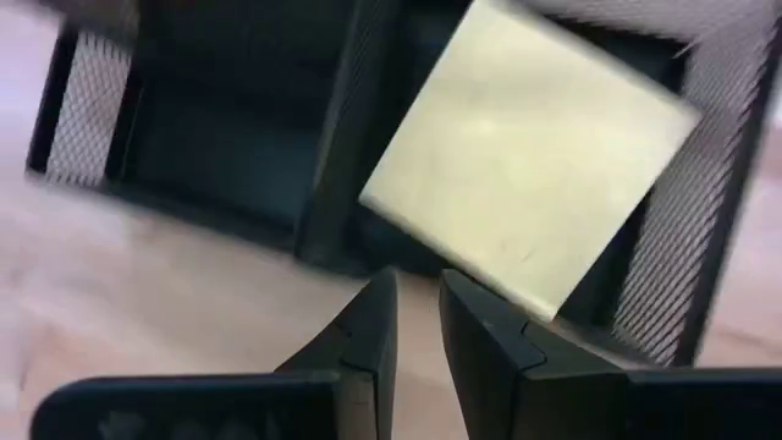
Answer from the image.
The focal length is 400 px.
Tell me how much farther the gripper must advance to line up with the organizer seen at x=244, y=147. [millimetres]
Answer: 70 millimetres.
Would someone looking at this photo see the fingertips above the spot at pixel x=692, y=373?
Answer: Yes.
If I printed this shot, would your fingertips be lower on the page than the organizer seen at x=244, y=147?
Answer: Yes.
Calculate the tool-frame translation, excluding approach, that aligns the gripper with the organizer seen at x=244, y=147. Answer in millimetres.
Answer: Left: 71 millimetres, then up: 26 millimetres.
